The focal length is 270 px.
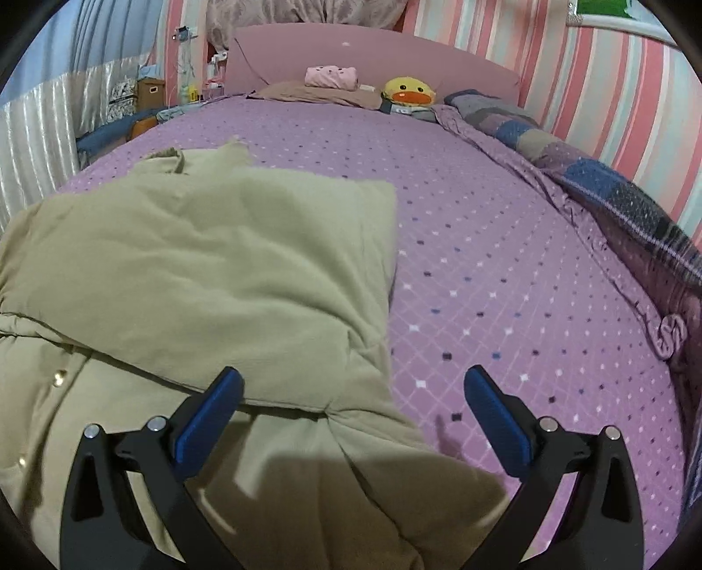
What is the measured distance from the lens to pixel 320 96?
1129 mm

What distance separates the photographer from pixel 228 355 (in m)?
0.110

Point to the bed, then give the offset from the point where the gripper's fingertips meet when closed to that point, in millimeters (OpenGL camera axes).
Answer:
(505, 246), offset (225, 101, -222)

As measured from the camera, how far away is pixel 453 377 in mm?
190

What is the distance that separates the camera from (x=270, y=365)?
4.41 inches

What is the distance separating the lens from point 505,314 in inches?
9.75

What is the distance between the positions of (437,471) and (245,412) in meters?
0.090

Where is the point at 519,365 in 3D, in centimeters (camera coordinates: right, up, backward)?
(15.0, -6.8, -20.3)

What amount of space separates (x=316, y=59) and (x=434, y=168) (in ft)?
4.415

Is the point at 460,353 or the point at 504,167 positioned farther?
the point at 504,167

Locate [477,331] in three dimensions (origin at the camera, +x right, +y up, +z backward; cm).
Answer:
(11.4, -3.8, -22.7)

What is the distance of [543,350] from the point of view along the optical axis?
21.7 centimetres

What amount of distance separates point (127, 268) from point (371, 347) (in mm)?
139

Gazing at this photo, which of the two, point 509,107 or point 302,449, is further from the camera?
point 509,107

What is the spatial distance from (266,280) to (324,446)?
84 mm

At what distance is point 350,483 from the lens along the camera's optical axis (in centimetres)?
9.3

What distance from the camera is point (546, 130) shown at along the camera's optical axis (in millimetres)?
1056

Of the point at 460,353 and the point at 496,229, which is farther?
the point at 496,229
